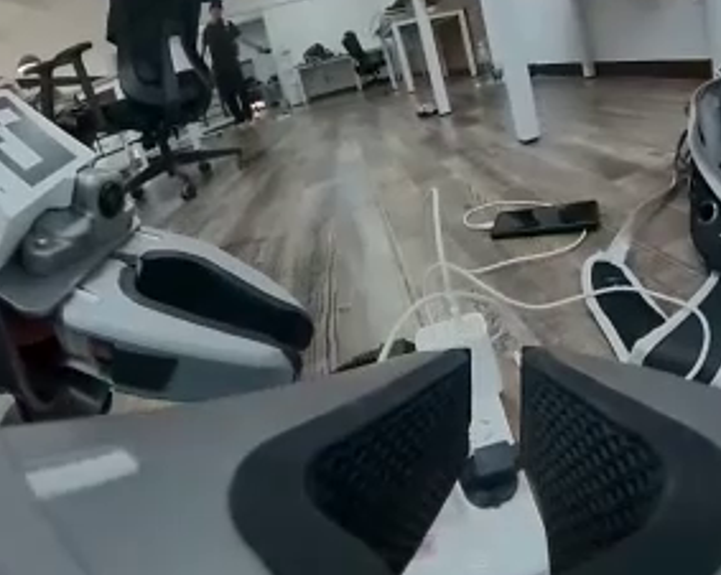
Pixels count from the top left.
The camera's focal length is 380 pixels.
Operator: Tell me the distance from the viewpoint to point (197, 181).
[a] 1986 mm
[b] 1072 mm
Robot: [a] 1986 mm
Operator: closest to cam between point (536, 204) and point (543, 505)?
[a] point (543, 505)
[b] point (536, 204)
Robot: [a] point (543, 505)
Operator: Is point (414, 189) at less than 2000 mm from the camera?
[a] No
[b] Yes
Robot: [b] Yes
Operator: what is distance of point (424, 87) to the camera
[a] 3485 mm
[b] 7435 mm
Robot: [a] 3485 mm
Operator: How far away from the viewer does point (505, 502) sit?
[a] 126 mm
[b] 230 mm
Robot: [b] 230 mm
Operator: Estimate how far from the lens point (263, 370) is.
[a] 308 mm
[b] 180 mm
Robot: [b] 180 mm
